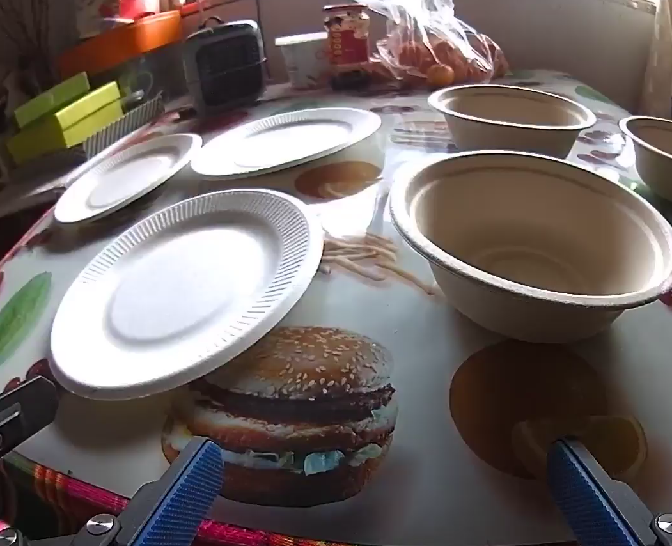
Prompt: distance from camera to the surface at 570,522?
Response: Roughly 7.3 cm from the viewpoint.

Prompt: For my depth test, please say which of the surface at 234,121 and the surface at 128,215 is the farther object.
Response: The surface at 234,121 is the more distant one.

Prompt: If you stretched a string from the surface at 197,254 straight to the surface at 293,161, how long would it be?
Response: Estimated: 9.8 cm.

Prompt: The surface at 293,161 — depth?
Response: It's about 28.0 cm away.

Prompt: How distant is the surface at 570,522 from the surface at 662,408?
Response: Looks like 8.0 cm.

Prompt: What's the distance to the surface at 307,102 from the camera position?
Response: I'd estimate 49.9 cm.

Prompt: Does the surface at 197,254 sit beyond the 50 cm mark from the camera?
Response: No.

